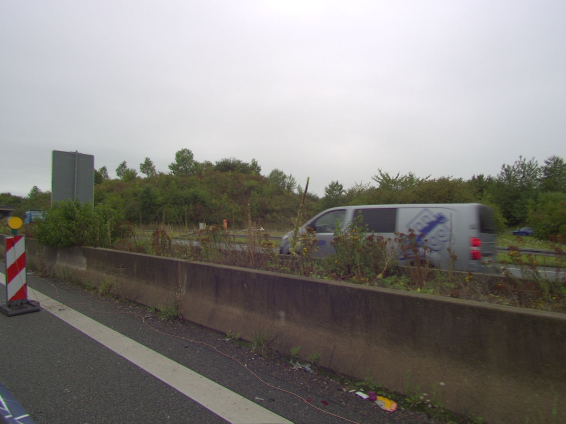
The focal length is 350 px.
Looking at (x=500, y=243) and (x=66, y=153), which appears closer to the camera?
(x=500, y=243)

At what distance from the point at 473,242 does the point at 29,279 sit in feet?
32.4

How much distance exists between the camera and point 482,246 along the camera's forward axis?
636cm

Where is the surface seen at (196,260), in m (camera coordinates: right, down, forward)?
(-1.66, 0.91, 6.70)

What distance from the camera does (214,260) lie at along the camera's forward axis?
6760mm

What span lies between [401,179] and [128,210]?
52.7m

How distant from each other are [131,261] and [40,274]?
4430 mm

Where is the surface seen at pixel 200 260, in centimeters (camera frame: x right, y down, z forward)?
(-152, 87, 647)

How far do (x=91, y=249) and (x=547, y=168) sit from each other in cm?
7274

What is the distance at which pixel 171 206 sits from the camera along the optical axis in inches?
2778

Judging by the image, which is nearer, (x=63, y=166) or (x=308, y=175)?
(x=308, y=175)

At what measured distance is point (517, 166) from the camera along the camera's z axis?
6606cm

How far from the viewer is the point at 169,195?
72295 millimetres

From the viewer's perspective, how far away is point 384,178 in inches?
1658

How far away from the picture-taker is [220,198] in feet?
253

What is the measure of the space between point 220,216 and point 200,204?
5093 mm

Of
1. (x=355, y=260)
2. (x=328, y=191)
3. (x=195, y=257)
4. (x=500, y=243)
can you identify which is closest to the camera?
(x=355, y=260)

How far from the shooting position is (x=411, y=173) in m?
44.4

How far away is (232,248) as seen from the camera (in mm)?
5549

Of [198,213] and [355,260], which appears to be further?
[198,213]

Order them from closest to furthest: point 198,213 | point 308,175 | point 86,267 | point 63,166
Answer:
1. point 308,175
2. point 86,267
3. point 63,166
4. point 198,213

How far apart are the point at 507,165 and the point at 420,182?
40315 mm

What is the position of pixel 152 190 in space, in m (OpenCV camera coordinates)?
(-28.42, -4.46, 76.09)
